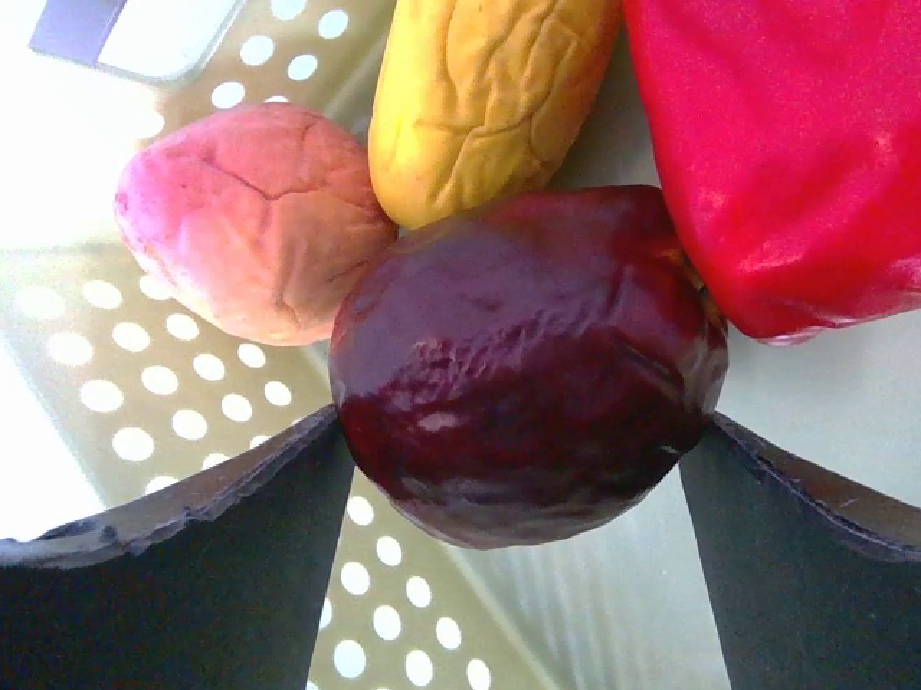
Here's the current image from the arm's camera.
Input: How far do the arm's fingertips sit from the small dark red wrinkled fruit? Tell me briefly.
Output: About 56 mm.
